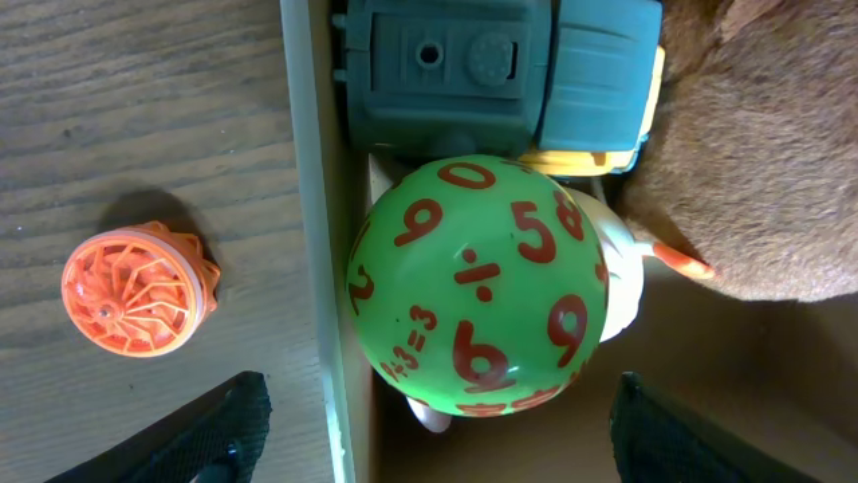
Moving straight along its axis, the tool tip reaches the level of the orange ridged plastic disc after 2.6 in.
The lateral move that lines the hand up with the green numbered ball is 0.4 in to the right.
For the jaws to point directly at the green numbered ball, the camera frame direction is up.
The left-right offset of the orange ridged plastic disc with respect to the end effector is 4.3 in to the left.
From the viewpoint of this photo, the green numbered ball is 3.6 in away.
